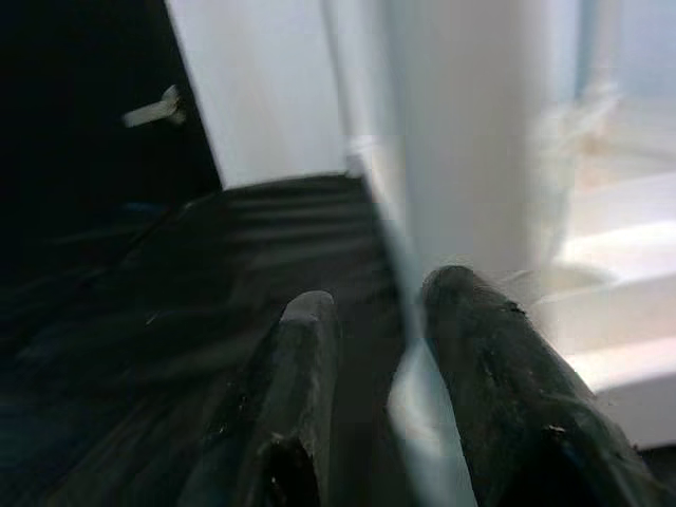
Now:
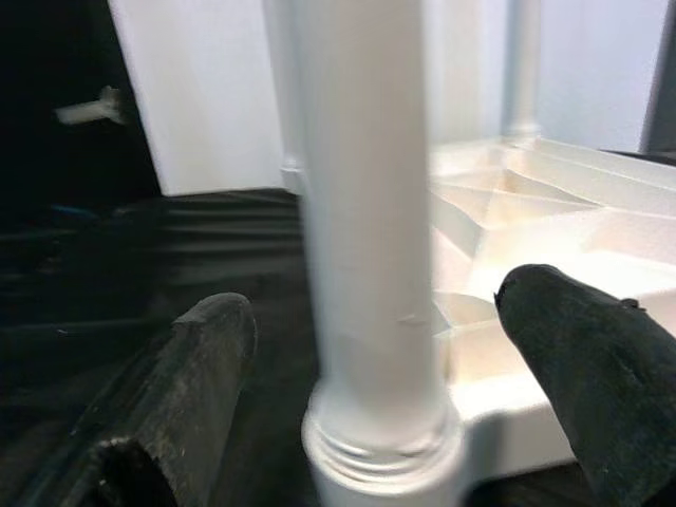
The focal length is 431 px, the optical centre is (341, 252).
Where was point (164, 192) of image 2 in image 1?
[225, 185]
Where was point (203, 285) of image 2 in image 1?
[276, 271]
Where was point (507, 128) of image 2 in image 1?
[584, 92]
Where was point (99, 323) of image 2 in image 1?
[183, 311]
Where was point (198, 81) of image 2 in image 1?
[253, 73]
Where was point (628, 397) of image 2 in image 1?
on the gripper
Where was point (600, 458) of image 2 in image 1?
on the gripper
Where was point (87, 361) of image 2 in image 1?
[176, 347]
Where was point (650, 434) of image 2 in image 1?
on the gripper
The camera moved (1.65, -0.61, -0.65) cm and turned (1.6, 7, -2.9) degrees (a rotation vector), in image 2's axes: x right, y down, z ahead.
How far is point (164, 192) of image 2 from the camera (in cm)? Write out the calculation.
Match in image 1: (225, 185)
Lens distortion: small
Without the rotation = (225, 185) rotated by (-1.6, -7, 2.9) degrees = (170, 187)
Shift in x = 170 - 164 = 6 px, too small to triangulate
Depth by eye: about 68.1 cm
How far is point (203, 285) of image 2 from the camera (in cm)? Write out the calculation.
Match in image 1: (276, 271)
Lens distortion: small
Without the rotation = (276, 271) rotated by (-1.6, -7, 2.9) degrees = (220, 279)
Shift in x = 220 - 203 = 17 px
Pixels from centre = 220 - 341 = -121 px
Depth = (focal length * move right - pixels from centre * move ahead) / shift = (431 * 1.65 - (-121) * (-0.65)) / 17 = (711.15 - 78.65) / 17 = 632.5 / 17 = 37.2 cm
